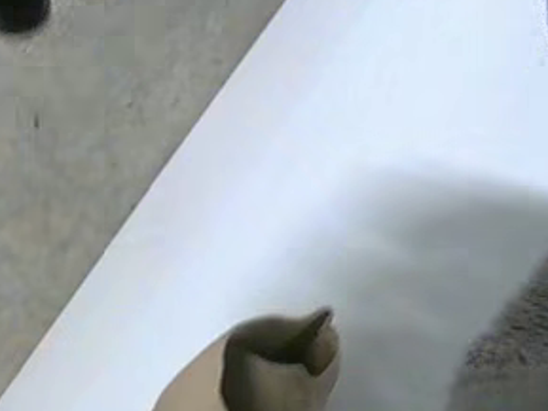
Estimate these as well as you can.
- Quick one: depth of the spot at (x=8, y=196) (mm)? Answer in a sentence.
- The camera is separated from the spot at (x=8, y=196) by 551 millimeters.
- Which is nearer in depth, the spot at (x=10, y=93) or the spot at (x=459, y=133)? Answer in a sentence.
- For the spot at (x=10, y=93) versus the spot at (x=459, y=133), closer to the camera is the spot at (x=459, y=133).
- Of the spot at (x=547, y=137) and the spot at (x=190, y=230), which sits deeper in the scene? Answer in a sentence.
- Measured from the camera, the farther of the spot at (x=547, y=137) and the spot at (x=190, y=230) is the spot at (x=190, y=230).
